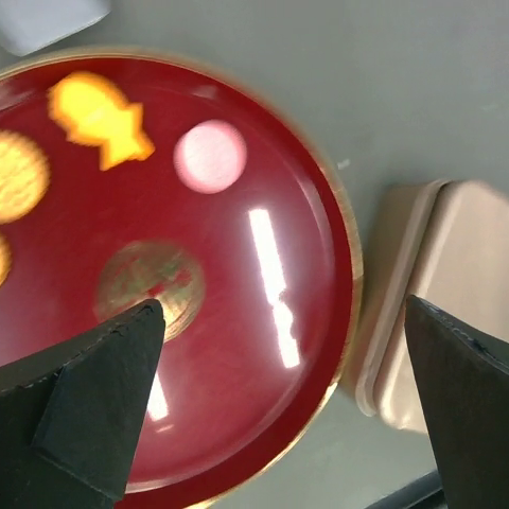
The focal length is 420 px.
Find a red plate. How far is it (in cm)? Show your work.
Position in the image: (251, 265)
Opposite edges: (6, 280), (358, 280)
Apparent size = 358 - 6 = 352 px
Real size ≈ 23.7 cm
Distance = focal length × real size / apparent size = 420 × 23.7 / 352 = 28.3 cm
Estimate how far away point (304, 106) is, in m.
0.32
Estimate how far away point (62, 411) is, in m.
0.08
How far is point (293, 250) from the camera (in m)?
0.32
